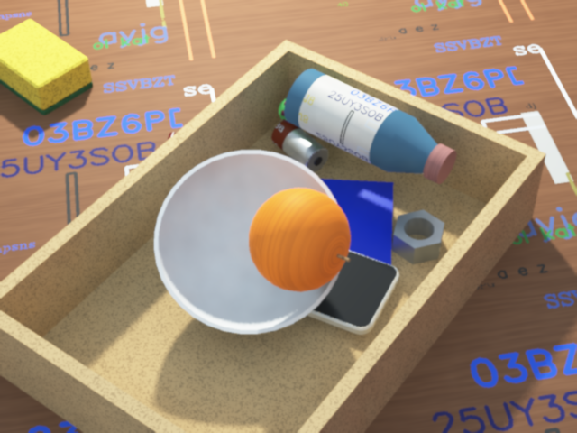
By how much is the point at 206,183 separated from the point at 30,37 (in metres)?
0.312

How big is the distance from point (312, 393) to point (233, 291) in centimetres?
10.5

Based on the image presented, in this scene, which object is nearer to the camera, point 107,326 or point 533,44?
point 107,326

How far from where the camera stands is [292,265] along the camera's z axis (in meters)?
0.751

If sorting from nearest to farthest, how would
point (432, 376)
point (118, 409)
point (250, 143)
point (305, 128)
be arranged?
1. point (118, 409)
2. point (432, 376)
3. point (305, 128)
4. point (250, 143)

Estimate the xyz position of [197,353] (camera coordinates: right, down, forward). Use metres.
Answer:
(-0.069, 0.105, 0.822)

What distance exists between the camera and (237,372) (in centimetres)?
81.0

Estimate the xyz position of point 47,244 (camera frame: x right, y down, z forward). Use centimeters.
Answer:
(-18.1, 2.1, 80.4)

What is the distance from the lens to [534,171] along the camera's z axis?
858 millimetres

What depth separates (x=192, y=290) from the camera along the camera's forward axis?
82.9 centimetres

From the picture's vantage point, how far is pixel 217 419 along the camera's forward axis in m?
0.782

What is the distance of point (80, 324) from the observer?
2.766 ft

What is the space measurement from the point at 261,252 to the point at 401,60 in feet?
1.252

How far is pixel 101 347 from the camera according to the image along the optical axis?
827 mm

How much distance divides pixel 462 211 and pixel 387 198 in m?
0.066

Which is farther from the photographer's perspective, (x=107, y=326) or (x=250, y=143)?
(x=250, y=143)

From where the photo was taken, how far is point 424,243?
0.869 metres
